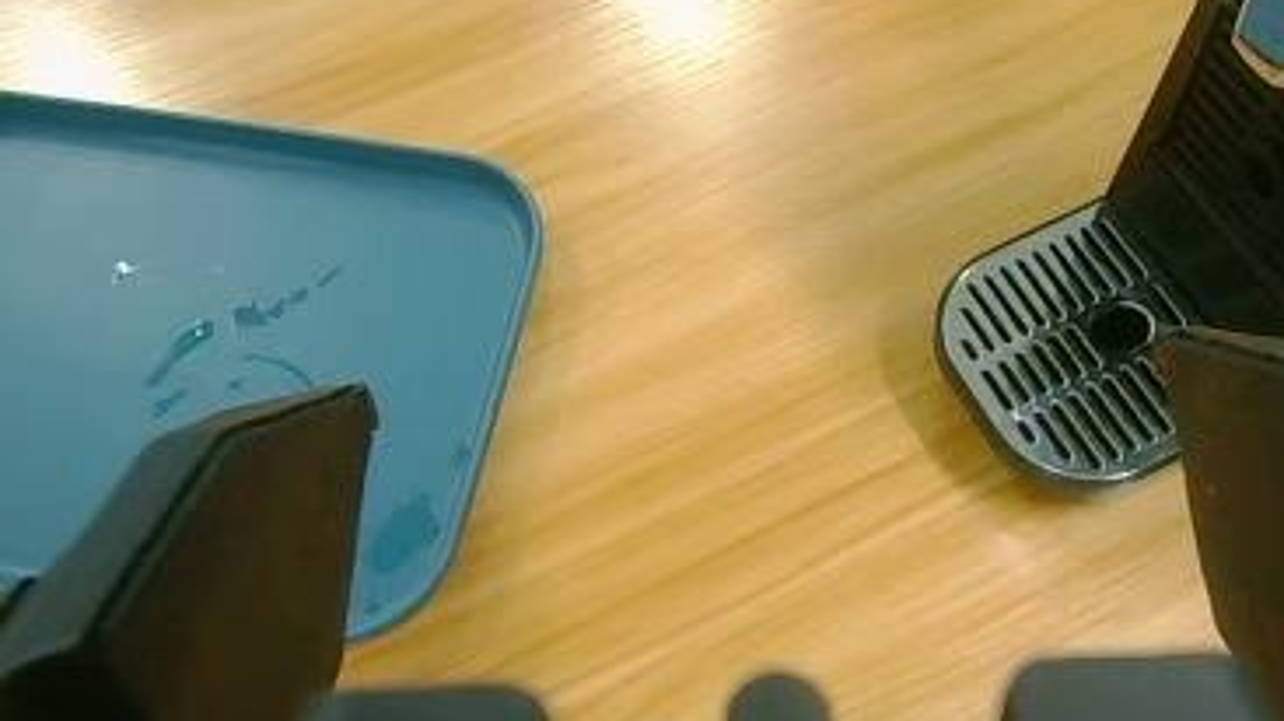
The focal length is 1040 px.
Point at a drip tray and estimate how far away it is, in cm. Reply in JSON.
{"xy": [1051, 320], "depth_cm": 31.2}
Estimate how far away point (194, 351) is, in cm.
33.4
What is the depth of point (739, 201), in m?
0.36
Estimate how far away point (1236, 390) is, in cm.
10.5
